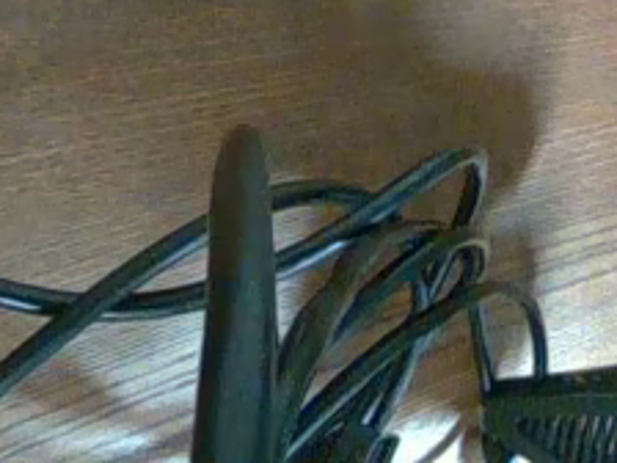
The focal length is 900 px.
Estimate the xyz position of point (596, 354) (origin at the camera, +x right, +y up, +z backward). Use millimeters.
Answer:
(133, -58, -424)

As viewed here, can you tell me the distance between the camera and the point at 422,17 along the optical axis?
1.002 feet

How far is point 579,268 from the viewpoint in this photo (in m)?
0.399

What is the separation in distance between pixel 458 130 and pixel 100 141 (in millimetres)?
141

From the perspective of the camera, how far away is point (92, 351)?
0.818 ft

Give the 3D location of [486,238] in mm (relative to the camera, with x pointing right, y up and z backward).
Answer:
(67, -4, -352)

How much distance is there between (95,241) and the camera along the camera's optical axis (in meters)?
0.243

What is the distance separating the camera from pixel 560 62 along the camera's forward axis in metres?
0.357

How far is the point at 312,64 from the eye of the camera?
27.9 cm

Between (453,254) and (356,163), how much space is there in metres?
0.050

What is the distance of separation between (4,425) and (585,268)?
26.5cm

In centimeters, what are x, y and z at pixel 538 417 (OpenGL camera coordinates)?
(8.9, -7.3, -35.0)

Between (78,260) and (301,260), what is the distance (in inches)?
2.72

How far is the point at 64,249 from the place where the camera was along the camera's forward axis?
238 millimetres

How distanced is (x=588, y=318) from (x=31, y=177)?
10.84 inches

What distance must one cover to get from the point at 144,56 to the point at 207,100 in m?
0.023

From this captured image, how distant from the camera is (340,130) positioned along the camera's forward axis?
0.292m

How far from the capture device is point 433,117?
318 mm
